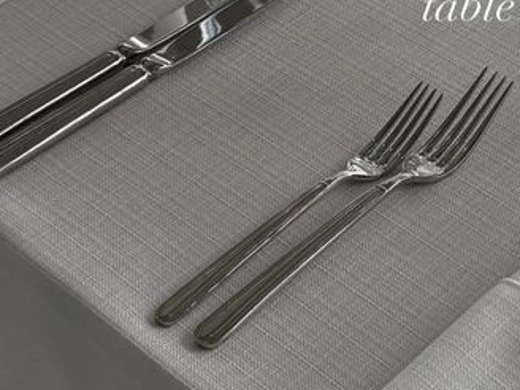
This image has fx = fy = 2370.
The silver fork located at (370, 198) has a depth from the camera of 99.2 cm.
